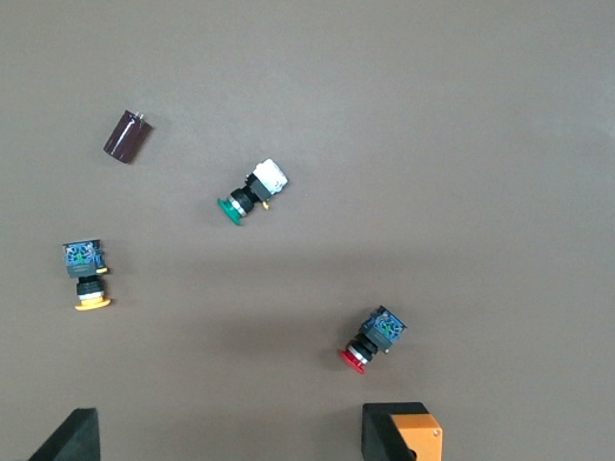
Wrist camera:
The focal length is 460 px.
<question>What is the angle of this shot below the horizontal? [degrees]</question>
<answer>82</answer>
